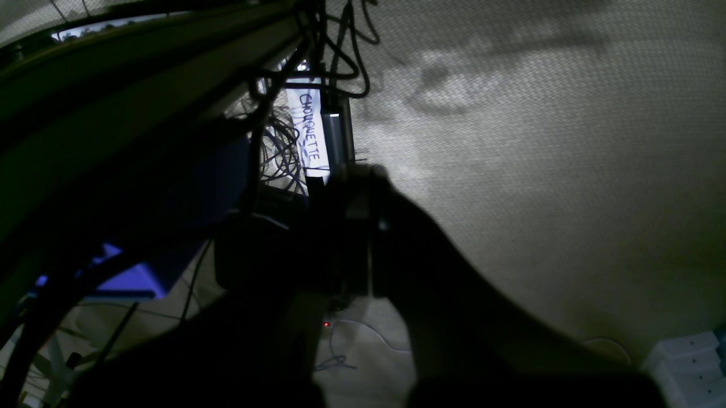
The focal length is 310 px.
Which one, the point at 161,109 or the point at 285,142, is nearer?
the point at 161,109

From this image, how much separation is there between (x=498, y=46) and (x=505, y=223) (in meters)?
0.433

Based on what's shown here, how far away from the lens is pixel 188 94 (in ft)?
0.634

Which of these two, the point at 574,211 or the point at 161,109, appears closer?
the point at 161,109

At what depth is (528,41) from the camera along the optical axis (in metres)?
0.577

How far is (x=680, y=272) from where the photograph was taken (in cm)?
88.4

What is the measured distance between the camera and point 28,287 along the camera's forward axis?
3.82 inches

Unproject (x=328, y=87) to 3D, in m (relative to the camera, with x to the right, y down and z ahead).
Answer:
(-0.071, -0.230, 0.611)

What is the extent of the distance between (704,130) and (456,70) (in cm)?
55.8

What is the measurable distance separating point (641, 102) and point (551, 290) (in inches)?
22.46

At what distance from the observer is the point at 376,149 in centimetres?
71.5

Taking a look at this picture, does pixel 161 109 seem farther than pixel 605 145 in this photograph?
No

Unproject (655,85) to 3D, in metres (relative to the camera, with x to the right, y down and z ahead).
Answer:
(0.579, -0.237, 0.608)

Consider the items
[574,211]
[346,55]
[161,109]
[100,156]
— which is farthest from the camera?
[574,211]

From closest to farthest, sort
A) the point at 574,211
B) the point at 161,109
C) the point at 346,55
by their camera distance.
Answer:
the point at 161,109 → the point at 346,55 → the point at 574,211

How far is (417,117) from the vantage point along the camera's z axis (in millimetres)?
667

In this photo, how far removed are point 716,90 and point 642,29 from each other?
0.730ft

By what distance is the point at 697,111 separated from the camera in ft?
2.067

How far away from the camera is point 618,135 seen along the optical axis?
2.194 ft

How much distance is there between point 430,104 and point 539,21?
0.235m

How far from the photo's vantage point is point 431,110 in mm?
658

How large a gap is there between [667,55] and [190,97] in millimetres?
812

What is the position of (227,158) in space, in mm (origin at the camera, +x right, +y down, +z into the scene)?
(-89, -30, 202)
